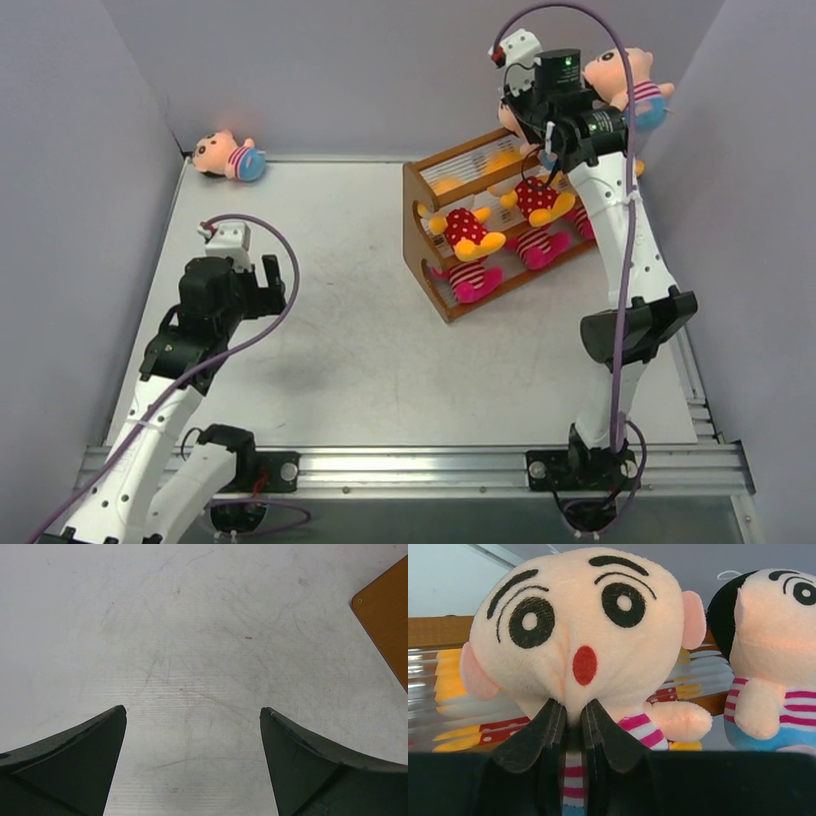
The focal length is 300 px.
How far in front of the end effector tip, along its axis, is the peach-faced stuffed toy located at (576, 623) (inches)?
0.3 inches

